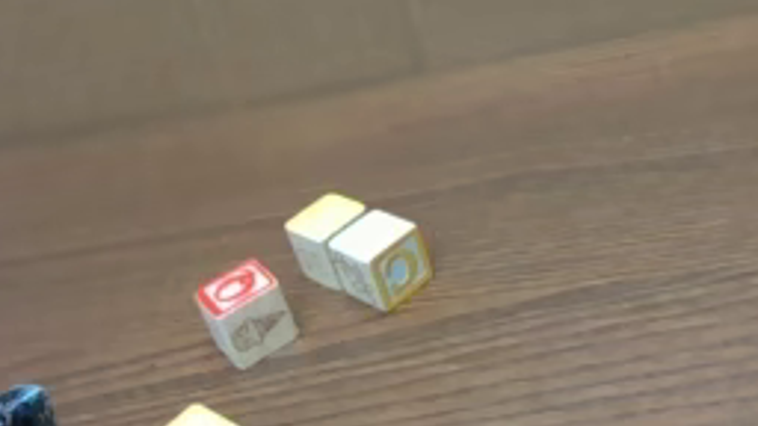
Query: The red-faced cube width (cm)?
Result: 3.2 cm
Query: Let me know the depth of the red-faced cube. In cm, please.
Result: 40.8 cm
